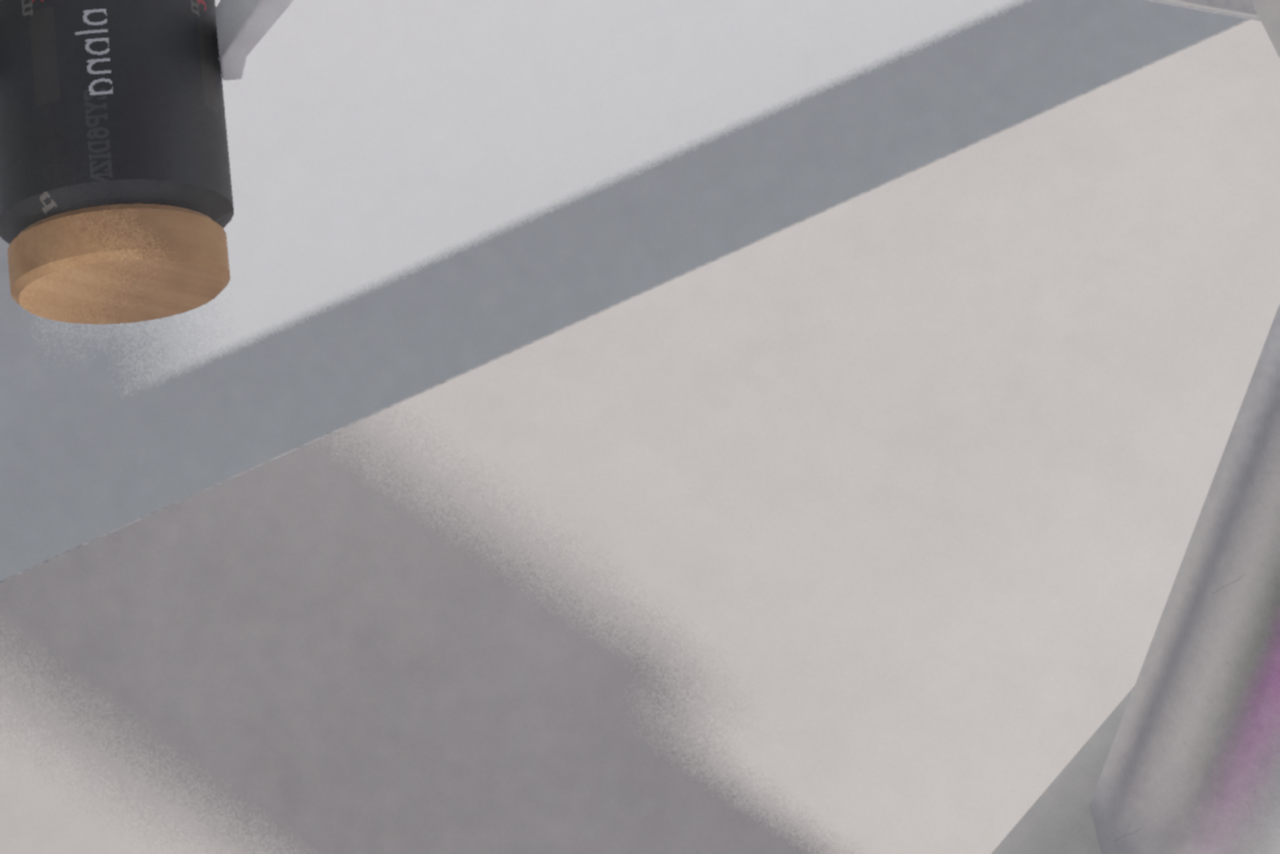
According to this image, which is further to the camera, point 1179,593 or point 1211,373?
point 1211,373

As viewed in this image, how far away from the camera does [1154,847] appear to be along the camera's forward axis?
890mm

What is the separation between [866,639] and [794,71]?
257mm

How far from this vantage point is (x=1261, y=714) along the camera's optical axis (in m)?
0.818

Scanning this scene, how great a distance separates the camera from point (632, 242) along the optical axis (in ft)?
4.726

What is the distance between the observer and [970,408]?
1286mm

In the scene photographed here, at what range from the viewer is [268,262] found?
1.335 meters

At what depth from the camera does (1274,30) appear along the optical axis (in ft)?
2.099

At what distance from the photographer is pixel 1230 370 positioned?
4.251 ft

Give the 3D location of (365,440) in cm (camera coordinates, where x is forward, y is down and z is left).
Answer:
(127.7, 0.4, 8.7)

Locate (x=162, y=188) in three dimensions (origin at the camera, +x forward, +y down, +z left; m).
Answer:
(1.027, -0.061, 0.122)

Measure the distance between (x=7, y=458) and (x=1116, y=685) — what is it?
381 mm

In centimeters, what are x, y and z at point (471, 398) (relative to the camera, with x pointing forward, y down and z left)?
(128.6, -0.9, 5.4)

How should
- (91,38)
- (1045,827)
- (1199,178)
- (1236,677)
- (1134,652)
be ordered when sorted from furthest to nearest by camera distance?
(1199,178), (1134,652), (91,38), (1045,827), (1236,677)

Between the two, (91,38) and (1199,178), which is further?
(1199,178)

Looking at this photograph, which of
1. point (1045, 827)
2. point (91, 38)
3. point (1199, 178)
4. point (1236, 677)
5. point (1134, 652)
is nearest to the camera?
point (1236, 677)

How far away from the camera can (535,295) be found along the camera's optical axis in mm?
1434

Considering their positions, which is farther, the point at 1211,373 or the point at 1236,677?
the point at 1211,373

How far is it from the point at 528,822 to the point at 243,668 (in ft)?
0.336

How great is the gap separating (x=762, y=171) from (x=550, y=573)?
0.829 ft

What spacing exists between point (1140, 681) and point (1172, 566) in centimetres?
38.0

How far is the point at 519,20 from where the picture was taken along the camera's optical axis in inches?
51.36
